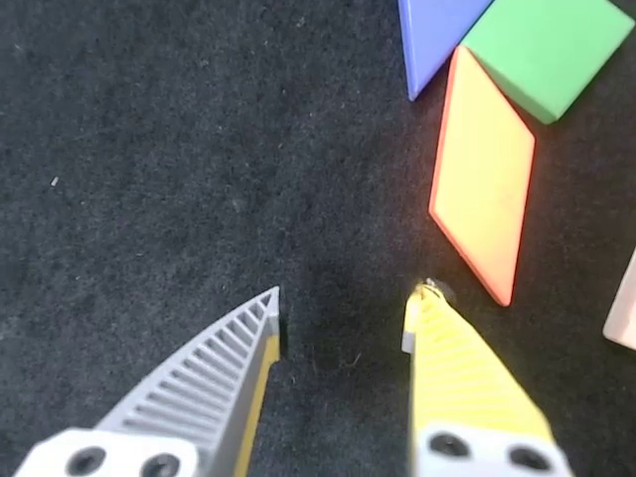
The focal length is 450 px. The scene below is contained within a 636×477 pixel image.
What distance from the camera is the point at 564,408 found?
5.18 inches

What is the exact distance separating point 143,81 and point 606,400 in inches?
6.59

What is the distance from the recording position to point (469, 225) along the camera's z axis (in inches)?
4.96

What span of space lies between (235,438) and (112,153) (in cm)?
9.6

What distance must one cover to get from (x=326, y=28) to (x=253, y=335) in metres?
0.092

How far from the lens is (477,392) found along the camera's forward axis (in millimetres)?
89

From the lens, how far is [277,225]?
137mm

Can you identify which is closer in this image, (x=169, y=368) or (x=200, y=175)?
(x=169, y=368)

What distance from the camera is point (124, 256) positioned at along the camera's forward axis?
14.0 cm

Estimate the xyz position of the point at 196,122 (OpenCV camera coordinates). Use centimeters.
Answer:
(-3.4, -3.4, 13.9)

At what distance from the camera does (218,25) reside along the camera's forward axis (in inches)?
5.44

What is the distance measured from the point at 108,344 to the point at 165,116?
0.073 metres

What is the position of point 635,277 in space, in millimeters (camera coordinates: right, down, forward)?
(93, 13, 129)

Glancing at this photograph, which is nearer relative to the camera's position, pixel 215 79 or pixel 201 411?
pixel 201 411

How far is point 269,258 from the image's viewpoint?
5.40 inches

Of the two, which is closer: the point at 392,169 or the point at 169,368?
the point at 169,368

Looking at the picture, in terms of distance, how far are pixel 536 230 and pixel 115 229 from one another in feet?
0.414

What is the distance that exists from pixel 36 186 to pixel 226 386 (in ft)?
0.319

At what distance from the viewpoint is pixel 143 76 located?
14.0 centimetres

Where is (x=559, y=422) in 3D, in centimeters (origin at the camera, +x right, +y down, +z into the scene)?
(7.3, 5.5, 13.2)

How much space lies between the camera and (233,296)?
0.138m
